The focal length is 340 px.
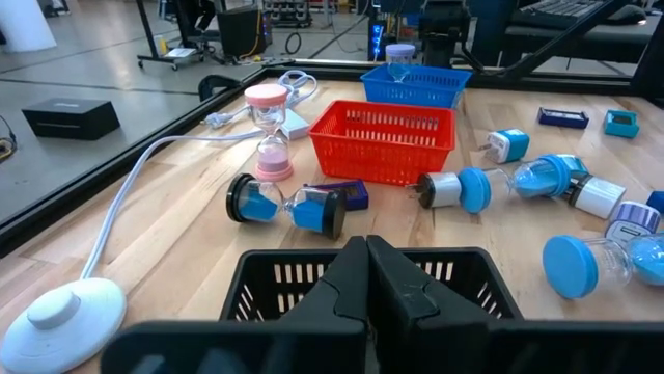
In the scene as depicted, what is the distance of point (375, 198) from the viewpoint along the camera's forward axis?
35.1cm

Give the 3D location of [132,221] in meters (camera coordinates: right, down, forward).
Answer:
(-0.199, 0.031, 0.328)

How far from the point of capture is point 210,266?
277 mm

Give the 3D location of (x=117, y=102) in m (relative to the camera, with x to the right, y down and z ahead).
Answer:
(-2.069, -0.835, 3.168)

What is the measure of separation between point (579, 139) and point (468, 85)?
252 mm

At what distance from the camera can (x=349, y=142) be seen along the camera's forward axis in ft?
1.127

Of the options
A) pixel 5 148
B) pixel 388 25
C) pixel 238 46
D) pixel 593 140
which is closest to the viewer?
pixel 593 140

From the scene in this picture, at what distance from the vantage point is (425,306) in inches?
2.43

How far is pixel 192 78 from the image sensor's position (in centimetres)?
375.0

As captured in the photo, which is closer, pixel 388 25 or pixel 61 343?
pixel 61 343

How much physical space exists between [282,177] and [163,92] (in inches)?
140.47

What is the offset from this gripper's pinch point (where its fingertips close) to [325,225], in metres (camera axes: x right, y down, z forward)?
(-0.018, 0.011, 0.175)

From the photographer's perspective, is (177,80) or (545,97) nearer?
(545,97)

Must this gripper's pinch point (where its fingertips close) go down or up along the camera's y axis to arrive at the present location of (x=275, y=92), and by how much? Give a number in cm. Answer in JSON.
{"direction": "up", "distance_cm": 11.8}

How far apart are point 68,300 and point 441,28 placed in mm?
645

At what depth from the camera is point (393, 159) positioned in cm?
34.2

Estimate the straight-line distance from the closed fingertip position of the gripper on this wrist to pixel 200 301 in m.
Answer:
0.188

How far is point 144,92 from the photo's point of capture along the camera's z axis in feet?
11.116

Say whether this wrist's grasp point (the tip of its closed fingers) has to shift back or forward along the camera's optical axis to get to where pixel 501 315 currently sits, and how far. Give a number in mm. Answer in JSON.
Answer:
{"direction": "forward", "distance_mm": 73}

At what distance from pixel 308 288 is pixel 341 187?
5.88 inches

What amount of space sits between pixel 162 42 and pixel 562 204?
476.0 cm

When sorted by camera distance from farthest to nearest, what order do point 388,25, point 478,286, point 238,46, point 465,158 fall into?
point 238,46 > point 388,25 > point 465,158 > point 478,286

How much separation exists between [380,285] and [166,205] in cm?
32.8

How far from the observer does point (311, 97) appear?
63.0 centimetres

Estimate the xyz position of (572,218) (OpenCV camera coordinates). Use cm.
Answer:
(22.7, 2.7, 31.9)

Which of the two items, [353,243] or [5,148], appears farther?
[5,148]

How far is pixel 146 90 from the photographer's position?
134.60 inches
